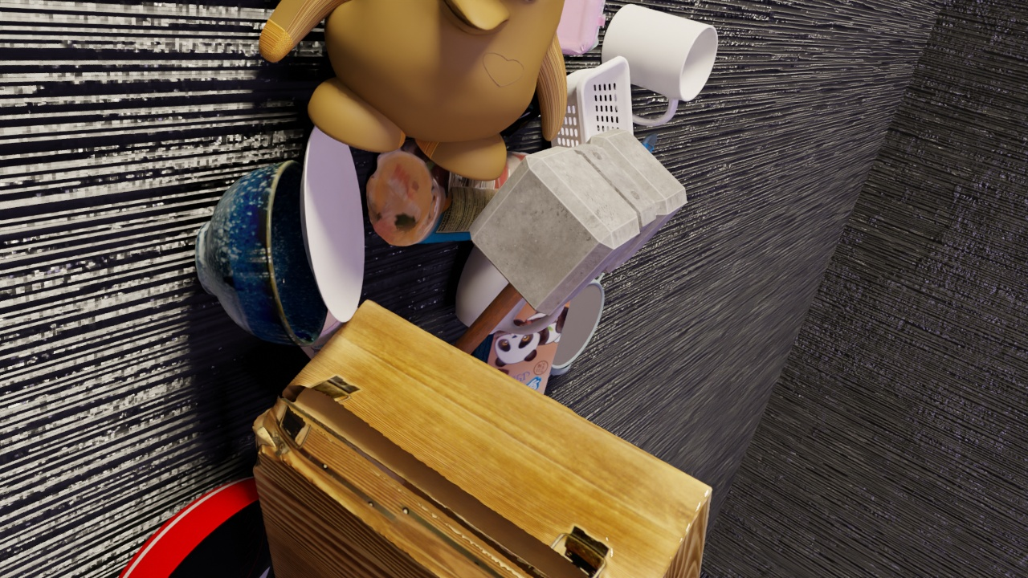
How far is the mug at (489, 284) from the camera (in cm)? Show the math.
Opposite edges: (472, 248), (472, 323)
Actual size ≈ 7.1 cm
Size in the image = 323 − 248 = 75 px
Focal length ≈ 740 px
Depth = focal length × actual size ÷ size in the image = 740 × 7.1 ÷ 75 = 70.1 cm
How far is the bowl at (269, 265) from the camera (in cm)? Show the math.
Opposite edges: (268, 165), (301, 346)
Actual size ≈ 11.4 cm
Size in the image = √((301 − 268)² + (346 − 165)²) = 184 px
Depth = focal length × actual size ÷ size in the image = 740 × 11.4 ÷ 184 = 45.8 cm
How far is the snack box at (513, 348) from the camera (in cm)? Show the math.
Opposite edges: (568, 303), (541, 392)
Actual size ≈ 10.2 cm
Size in the image = √((568 − 541)² + (392 − 303)²) = 93 px
Depth = focal length × actual size ÷ size in the image = 740 × 10.2 ÷ 93 = 81.2 cm
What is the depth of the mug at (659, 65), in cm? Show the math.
Opposite edges: (649, 8), (649, 126)
Actual size ≈ 12.0 cm
Size in the image = 126 − 8 = 118 px
Depth = focal length × actual size ÷ size in the image = 740 × 12.0 ÷ 118 = 75.3 cm
